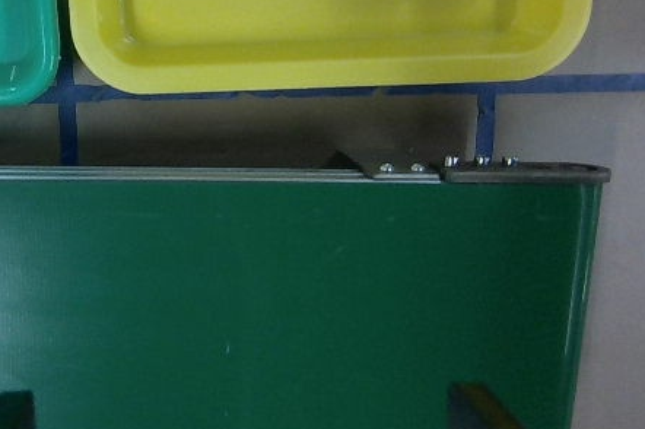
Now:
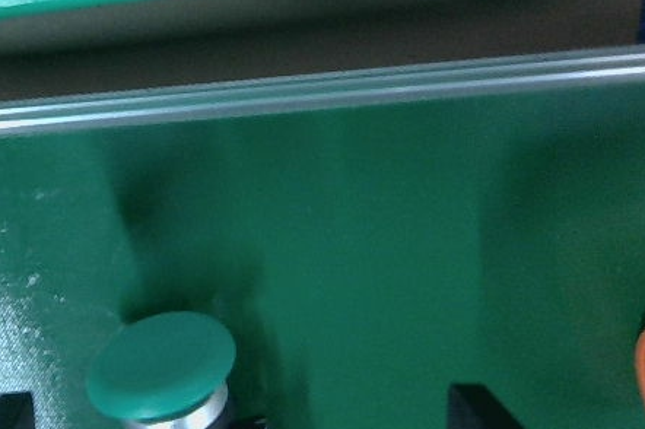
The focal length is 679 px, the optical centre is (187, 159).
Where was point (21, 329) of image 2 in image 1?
out of view
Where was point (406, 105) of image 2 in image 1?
out of view
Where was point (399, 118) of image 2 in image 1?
out of view
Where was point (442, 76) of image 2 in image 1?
out of view
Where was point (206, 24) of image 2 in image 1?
out of view
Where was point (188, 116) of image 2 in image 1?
out of view
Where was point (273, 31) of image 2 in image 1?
out of view
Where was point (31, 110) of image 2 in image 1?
out of view
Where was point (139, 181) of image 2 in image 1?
out of view
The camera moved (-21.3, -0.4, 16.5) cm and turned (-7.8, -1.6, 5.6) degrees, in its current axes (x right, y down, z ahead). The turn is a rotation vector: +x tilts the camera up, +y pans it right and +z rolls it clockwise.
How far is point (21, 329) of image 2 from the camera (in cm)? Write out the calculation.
Match in image 1: out of view, so can't triangulate
Depth: about 18.7 cm
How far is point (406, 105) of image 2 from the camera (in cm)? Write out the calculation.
Match in image 1: out of view, so can't triangulate
Depth: about 16.4 cm
